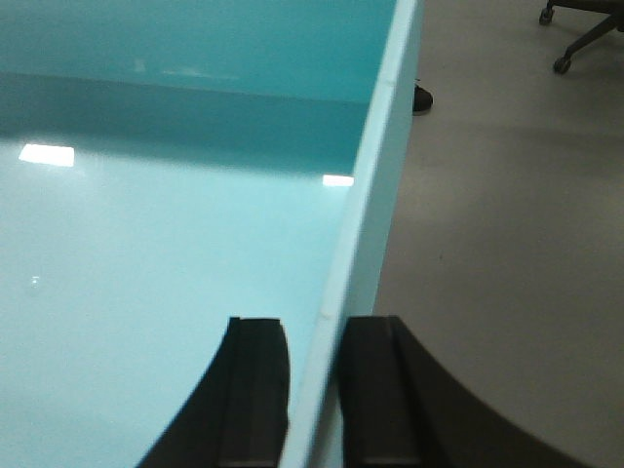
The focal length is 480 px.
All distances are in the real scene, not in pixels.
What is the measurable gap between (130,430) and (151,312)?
0.166 ft

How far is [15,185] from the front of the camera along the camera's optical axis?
0.234 m

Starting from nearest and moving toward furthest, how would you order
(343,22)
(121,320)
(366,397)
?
(366,397)
(121,320)
(343,22)

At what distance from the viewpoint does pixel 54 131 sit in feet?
0.791

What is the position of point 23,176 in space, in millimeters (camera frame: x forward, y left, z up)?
(235, 138, 21)

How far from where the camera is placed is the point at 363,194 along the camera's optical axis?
0.435 ft

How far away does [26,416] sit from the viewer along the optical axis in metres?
0.208

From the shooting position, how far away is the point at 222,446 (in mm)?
74

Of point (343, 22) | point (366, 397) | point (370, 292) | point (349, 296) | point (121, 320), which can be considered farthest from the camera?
point (343, 22)

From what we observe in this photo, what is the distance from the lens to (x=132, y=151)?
0.759 feet

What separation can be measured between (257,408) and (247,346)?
0.018 meters

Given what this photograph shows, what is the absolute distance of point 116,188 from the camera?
0.742 ft

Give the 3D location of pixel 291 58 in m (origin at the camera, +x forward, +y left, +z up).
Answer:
(0.255, 0.010, 0.085)

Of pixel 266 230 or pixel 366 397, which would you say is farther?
pixel 266 230

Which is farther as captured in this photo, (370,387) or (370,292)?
(370,292)

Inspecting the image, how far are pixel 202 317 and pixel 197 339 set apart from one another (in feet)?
0.034

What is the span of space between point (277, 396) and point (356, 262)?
0.168 feet

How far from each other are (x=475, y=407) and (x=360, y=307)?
70 mm

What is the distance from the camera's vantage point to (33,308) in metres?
0.216

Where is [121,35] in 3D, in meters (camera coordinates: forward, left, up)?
(0.252, 0.097, 0.095)

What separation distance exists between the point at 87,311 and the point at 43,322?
1.9 centimetres

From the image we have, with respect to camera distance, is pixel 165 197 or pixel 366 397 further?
pixel 165 197

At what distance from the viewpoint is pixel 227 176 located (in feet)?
0.737
